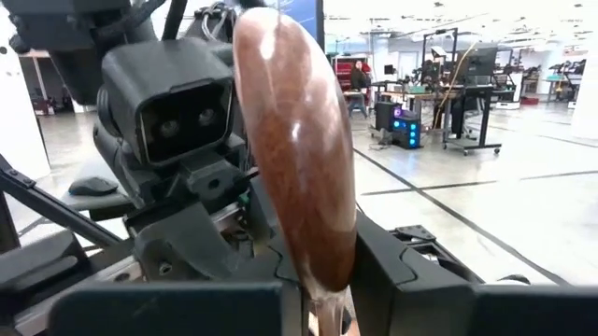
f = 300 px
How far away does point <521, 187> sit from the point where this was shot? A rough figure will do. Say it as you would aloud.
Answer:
eleven feet
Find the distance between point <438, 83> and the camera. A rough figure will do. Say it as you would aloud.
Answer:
fifteen feet
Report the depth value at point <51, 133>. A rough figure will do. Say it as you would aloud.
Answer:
sixteen feet
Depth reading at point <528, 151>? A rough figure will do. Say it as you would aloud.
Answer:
fifteen feet
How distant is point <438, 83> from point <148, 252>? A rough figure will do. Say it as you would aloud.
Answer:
seventeen feet
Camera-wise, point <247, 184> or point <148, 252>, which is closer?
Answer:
point <148, 252>
